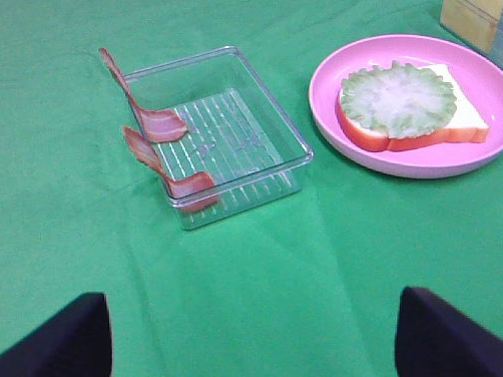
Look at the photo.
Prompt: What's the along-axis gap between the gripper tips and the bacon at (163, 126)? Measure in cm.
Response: 42.0 centimetres

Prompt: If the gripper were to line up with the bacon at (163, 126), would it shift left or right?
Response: left

